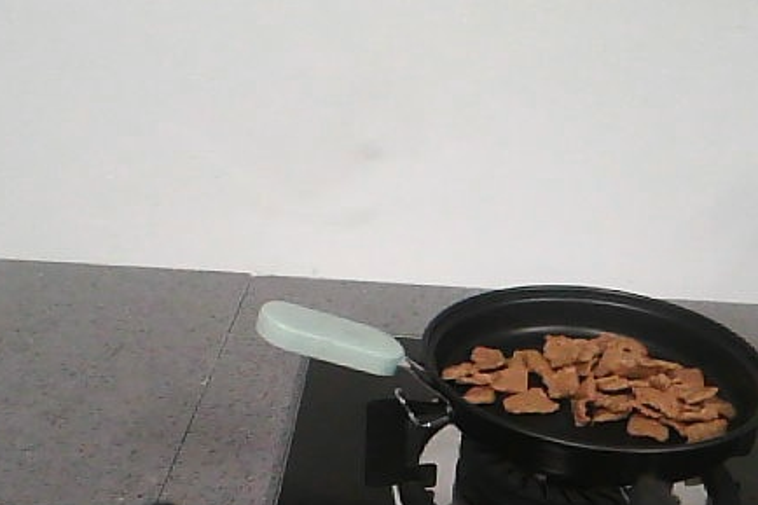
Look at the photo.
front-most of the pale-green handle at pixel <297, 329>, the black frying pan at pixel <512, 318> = the pale-green handle
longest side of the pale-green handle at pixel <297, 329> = 6 cm
